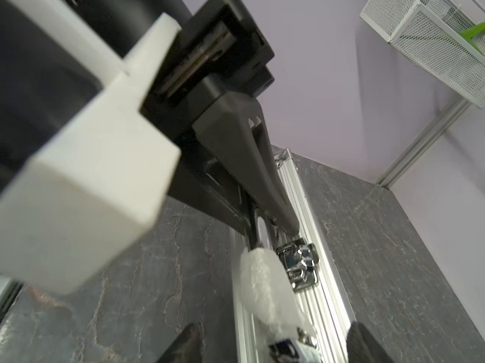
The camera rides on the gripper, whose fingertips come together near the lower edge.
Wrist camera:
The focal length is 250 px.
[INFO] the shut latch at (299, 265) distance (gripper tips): 4.5 cm
